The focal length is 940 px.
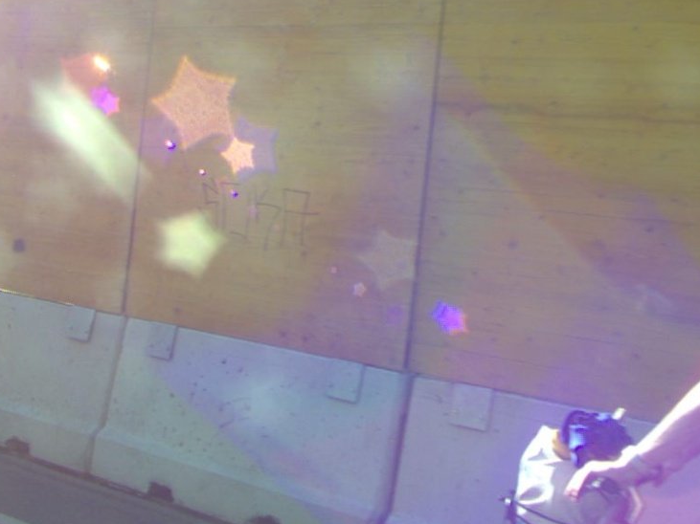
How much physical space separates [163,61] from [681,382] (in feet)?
11.5

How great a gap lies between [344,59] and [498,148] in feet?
3.33

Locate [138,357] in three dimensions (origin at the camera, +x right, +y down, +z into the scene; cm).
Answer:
(-133, 57, 584)

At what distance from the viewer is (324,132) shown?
5249 millimetres

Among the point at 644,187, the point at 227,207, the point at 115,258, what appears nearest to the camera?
the point at 644,187

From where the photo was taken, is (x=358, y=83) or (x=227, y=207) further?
(x=227, y=207)

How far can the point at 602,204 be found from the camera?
4.60m

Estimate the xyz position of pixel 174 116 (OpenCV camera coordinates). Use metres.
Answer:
(-1.09, -0.87, 5.79)

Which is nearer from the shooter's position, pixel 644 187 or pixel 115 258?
pixel 644 187

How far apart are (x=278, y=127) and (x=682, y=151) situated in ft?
7.20

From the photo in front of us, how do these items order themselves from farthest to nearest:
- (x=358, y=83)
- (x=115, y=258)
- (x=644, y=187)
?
(x=115, y=258) → (x=358, y=83) → (x=644, y=187)

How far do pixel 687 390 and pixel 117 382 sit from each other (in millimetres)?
3343

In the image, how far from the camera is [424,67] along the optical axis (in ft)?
16.2

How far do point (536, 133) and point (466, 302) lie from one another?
0.89 m

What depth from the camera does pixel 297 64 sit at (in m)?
5.37

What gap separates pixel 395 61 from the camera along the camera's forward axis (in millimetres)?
5045

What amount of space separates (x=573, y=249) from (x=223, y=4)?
8.33 ft

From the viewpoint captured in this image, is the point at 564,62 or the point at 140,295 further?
the point at 140,295

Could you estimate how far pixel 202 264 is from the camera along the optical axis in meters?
5.67

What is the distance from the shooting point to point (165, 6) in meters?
5.85

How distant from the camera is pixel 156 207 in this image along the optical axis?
5858 mm

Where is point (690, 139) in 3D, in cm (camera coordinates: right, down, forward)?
(155, -54, 441)

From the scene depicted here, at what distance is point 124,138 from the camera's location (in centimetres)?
600
